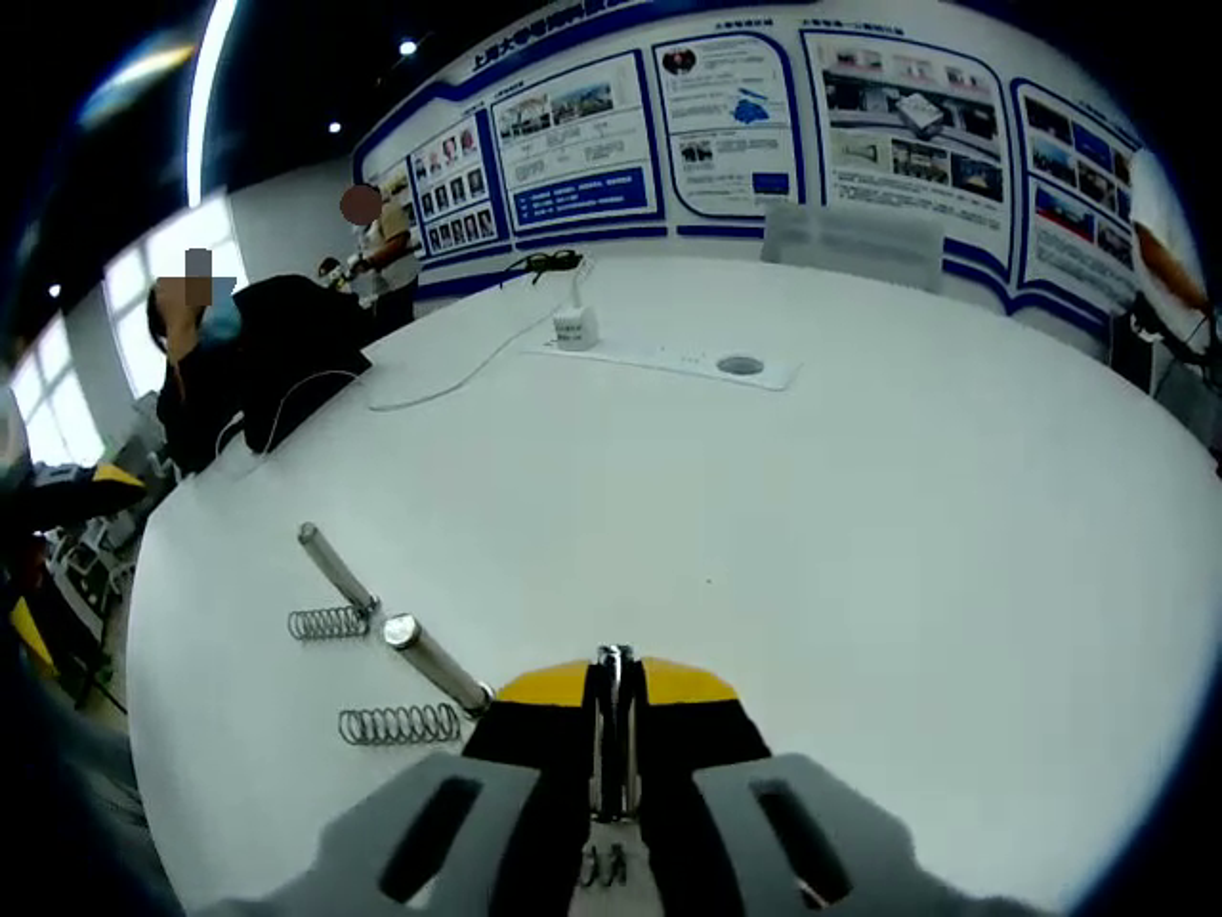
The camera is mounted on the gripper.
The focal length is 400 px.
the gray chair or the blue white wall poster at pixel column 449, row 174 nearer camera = gray chair
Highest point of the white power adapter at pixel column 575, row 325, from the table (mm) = 44
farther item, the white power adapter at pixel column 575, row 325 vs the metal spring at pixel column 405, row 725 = white power adapter
